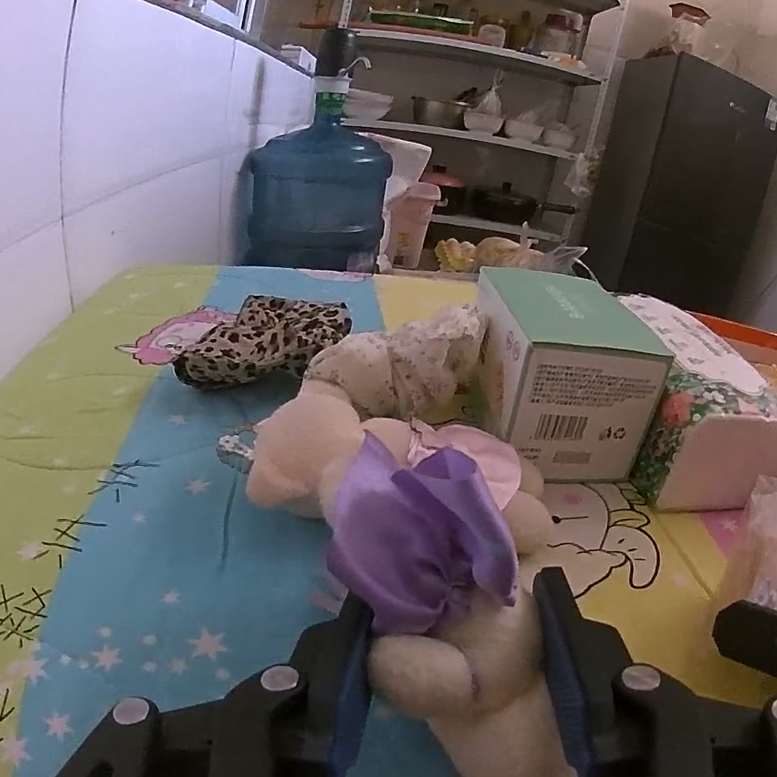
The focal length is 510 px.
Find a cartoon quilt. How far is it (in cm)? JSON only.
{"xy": [56, 535], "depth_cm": 14.0}
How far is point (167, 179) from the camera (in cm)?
42.7
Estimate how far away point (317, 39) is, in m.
1.336
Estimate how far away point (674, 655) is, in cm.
15.2
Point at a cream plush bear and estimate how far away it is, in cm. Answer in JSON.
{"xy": [468, 675], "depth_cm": 9.5}
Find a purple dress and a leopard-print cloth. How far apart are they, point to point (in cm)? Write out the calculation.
Purple dress: pixel (423, 527), depth ~ 9.9 cm
Leopard-print cloth: pixel (262, 346), depth ~ 22.4 cm
Gap across the image ~ 10.9 cm
Depth gap = 22.4 - 9.9 = 12.5 cm
Straight-line distance = sqrt(gap across the image**2 + depth gap**2) = sqrt(10.9**2 + 12.5**2) = 16.6 cm
